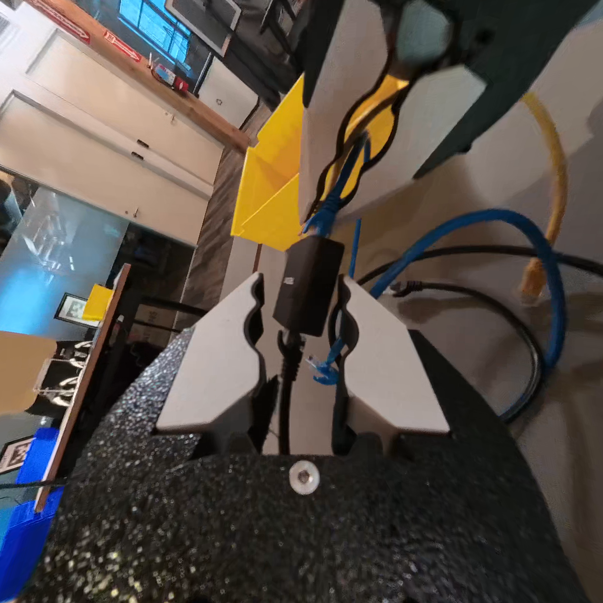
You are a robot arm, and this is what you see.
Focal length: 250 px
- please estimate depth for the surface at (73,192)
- 317.7 centimetres
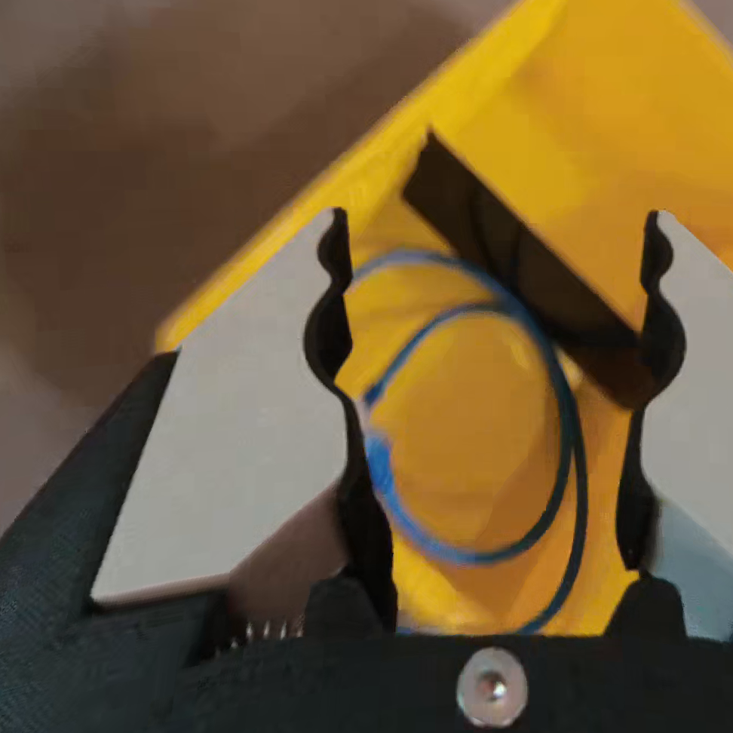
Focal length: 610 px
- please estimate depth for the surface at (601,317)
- 28.1 centimetres
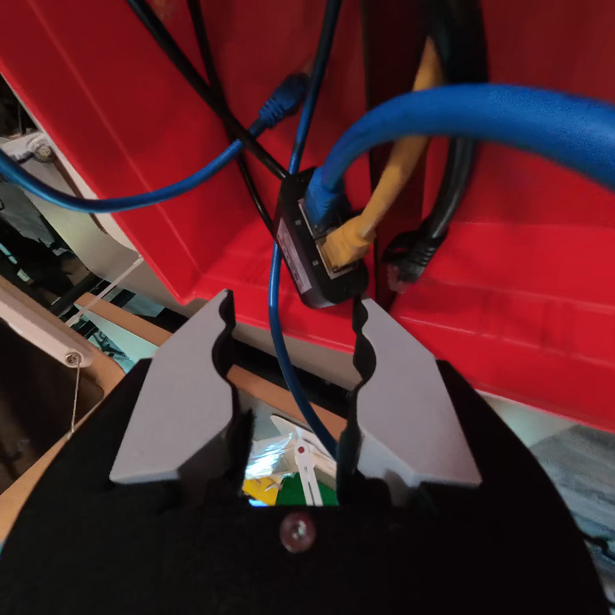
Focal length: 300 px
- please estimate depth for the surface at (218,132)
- 20.5 centimetres
